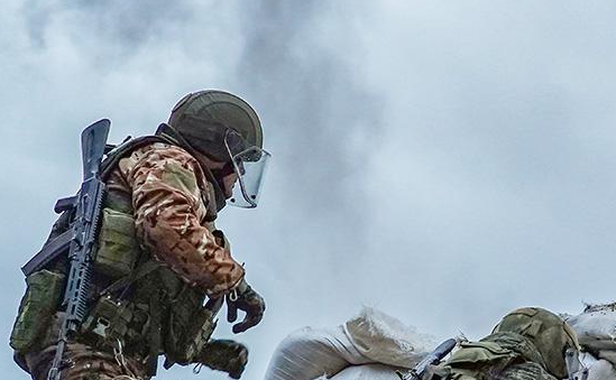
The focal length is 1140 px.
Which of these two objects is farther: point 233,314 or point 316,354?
point 316,354

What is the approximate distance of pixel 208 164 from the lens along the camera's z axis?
15.6 ft

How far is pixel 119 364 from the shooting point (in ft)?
13.9

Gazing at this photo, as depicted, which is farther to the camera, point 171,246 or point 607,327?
point 607,327

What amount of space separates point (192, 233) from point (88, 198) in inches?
19.5

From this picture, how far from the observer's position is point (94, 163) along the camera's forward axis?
451 centimetres

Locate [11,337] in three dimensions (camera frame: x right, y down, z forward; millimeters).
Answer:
(-1122, 562, 4353)

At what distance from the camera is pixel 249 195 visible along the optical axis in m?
4.87

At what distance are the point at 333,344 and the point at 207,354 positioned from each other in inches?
53.5

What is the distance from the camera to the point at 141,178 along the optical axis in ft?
14.0

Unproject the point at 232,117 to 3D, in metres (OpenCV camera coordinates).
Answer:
(-0.31, -0.30, 4.73)

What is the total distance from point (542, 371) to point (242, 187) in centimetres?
147

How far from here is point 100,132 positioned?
4570 millimetres

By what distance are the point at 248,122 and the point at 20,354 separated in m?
1.31

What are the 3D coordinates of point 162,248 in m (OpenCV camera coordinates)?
(-0.53, 0.21, 4.13)

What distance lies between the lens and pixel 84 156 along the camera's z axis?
15.0 ft

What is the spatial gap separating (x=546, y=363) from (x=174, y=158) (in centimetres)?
173

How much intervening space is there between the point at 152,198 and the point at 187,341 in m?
0.63

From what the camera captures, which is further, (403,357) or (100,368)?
(403,357)

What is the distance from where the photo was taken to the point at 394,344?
5677 millimetres

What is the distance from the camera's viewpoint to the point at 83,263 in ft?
13.8
